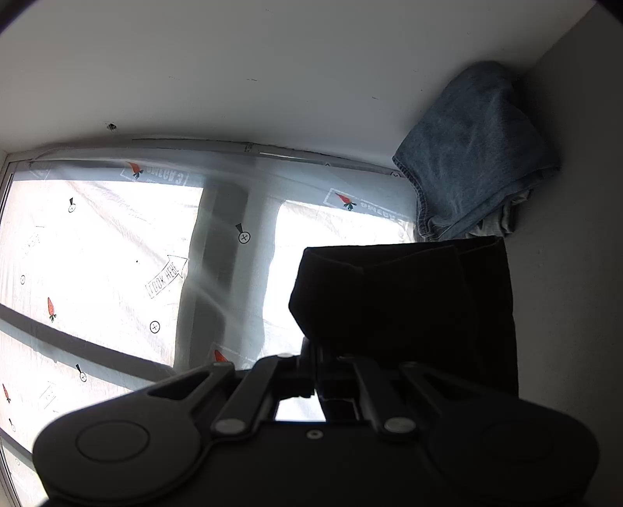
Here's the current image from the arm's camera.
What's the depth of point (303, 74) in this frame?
16.9 inches
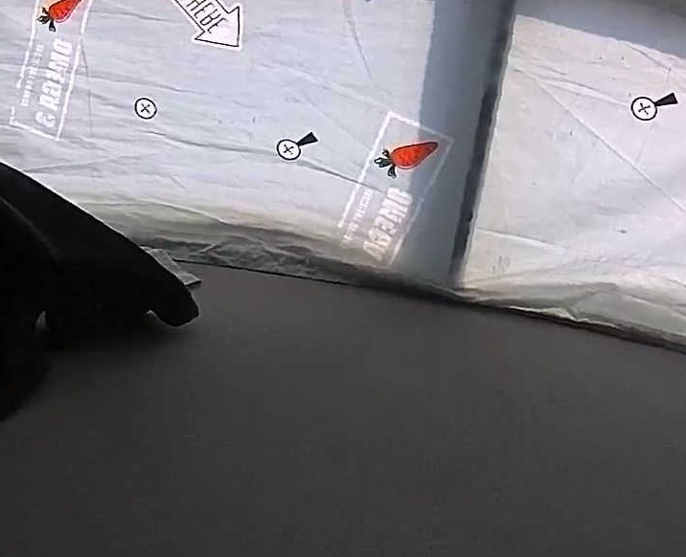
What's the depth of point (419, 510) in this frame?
20.2 inches
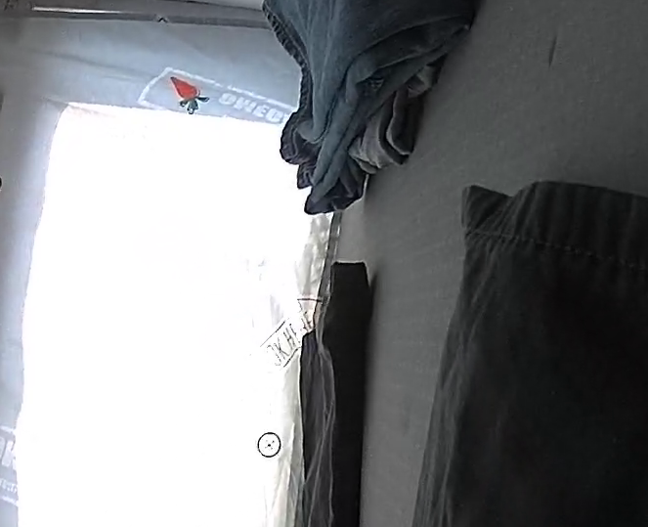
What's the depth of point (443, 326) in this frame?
14.8 inches
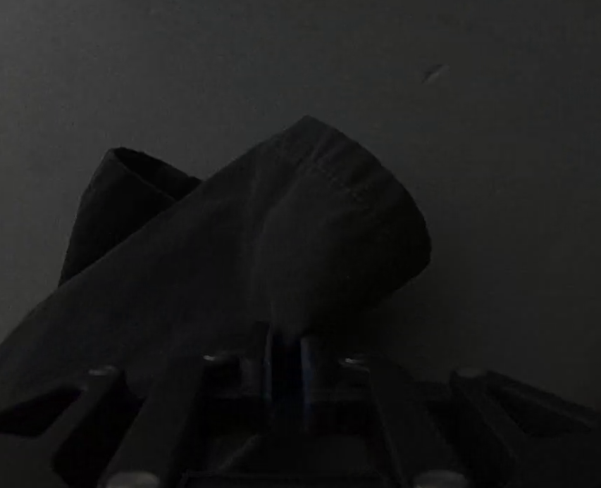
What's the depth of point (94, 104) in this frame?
11.3 inches
